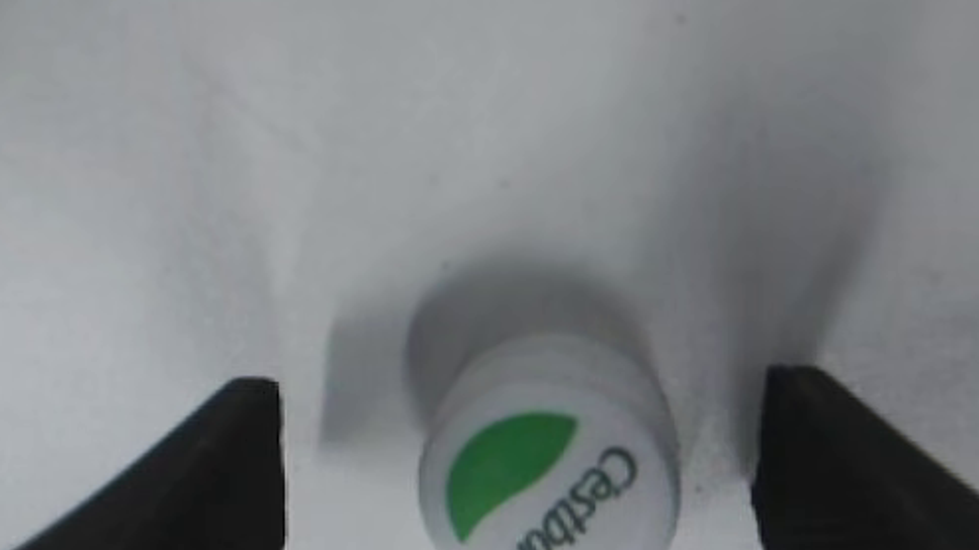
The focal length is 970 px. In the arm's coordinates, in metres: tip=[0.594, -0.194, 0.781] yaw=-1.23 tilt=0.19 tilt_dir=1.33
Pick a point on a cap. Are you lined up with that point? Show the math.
Cap: pixel (548, 499)
Where the gripper would land: (527, 450)
Gap right in the picture ≈ 0.004 m
Gap up in the picture ≈ 0.003 m
Picture right, in the arm's axes = (cos(yaw), sin(yaw)) = (cos(-1.23), sin(-1.23)) = (0.334, -0.942)
Picture up, in the arm's axes = (-sin(yaw), cos(yaw)) = (0.942, 0.334)
Move = gap right × picture right + gap up × picture up = 0.004 × (0.334, -0.942) + 0.003 × (0.942, 0.334) = (0.004, -0.003) m
Target = tip + move = (0.594, -0.194) + (0.004, -0.003) = (0.598, -0.197) m
Length of the move = √(0.004² + (-0.003)²) = 0.005 m
Lined up (within 0.02 m)? 0.005 < 0.02, so yes
